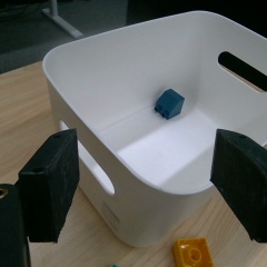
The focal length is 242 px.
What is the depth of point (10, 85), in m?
0.396
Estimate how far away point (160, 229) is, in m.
0.209
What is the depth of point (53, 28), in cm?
179.7
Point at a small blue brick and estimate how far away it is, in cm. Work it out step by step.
Location: (169, 104)
Opposite edges: (161, 114), (178, 93)
Apparent size = √((178 - 161)² + (114 - 93)²) = 27 px
Real size ≈ 4.1 cm
Distance from the camera = focal length × real size / apparent size = 242 × 4.1 / 27 = 36.7 cm
